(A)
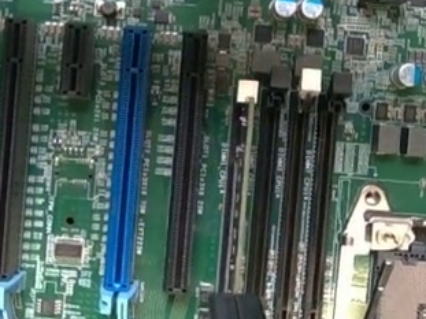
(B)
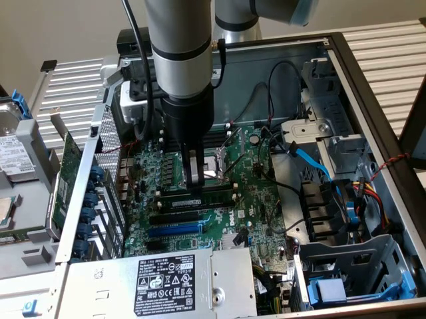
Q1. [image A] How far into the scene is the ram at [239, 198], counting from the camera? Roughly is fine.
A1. 8in

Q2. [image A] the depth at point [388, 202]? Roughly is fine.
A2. 8in

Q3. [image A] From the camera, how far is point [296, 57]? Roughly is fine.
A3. 7in

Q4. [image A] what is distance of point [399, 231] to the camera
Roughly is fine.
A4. 8in

